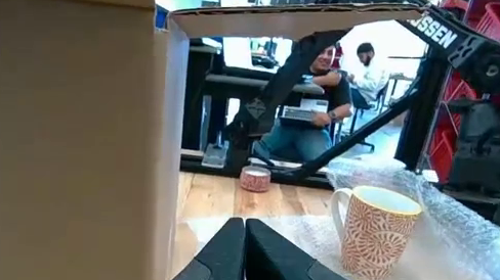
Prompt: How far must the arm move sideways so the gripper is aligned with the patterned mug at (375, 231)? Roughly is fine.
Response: 18 cm to the right

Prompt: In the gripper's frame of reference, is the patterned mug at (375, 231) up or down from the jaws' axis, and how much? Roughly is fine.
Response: 14 cm down

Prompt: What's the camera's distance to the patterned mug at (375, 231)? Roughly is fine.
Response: Around 40 cm

